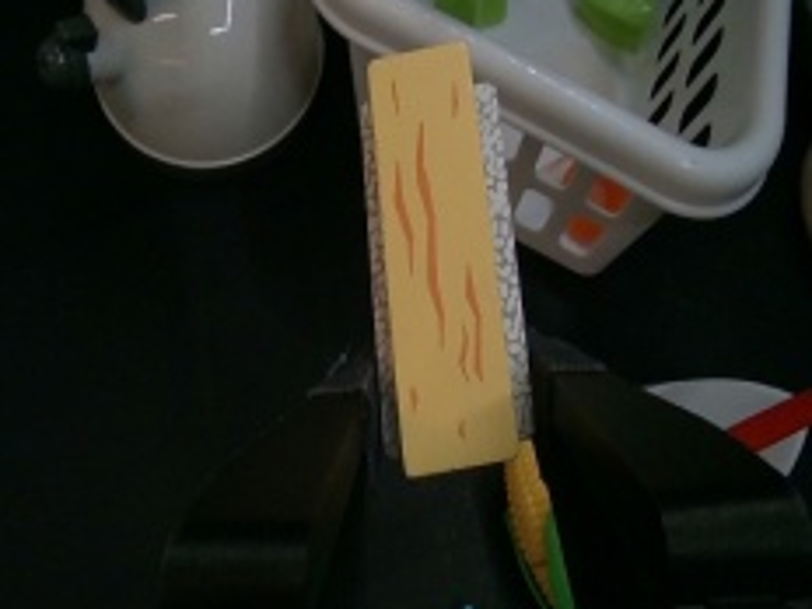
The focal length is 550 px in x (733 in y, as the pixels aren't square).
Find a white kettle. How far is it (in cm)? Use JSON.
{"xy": [197, 33], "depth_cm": 22.7}
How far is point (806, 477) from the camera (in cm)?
24.5
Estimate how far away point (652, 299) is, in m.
0.267
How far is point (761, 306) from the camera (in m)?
0.273
